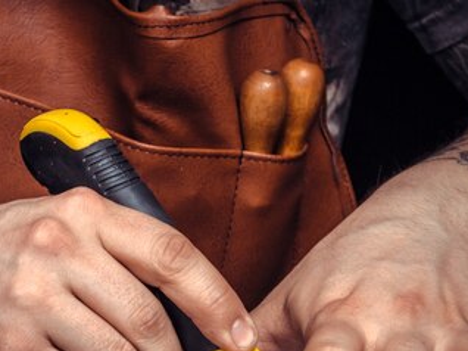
Between the wooden-handled tool at pixel (x=300, y=102) and the spot at (x=217, y=238), the distance is 81 millimeters.
Taking depth into account, the spot at (x=387, y=308) and the spot at (x=112, y=99) are 173 millimeters apart.
The distance from the camera to the wooden-handled tool at pixel (x=300, y=102) comes out to 783 millimeters.
The spot at (x=112, y=99) has a depth from the camera of 778 millimeters.
The z-distance from the camera to the spot at (x=217, y=238) is 798 millimeters.
The camera sees the spot at (x=247, y=248) at a depth of 808 millimeters.
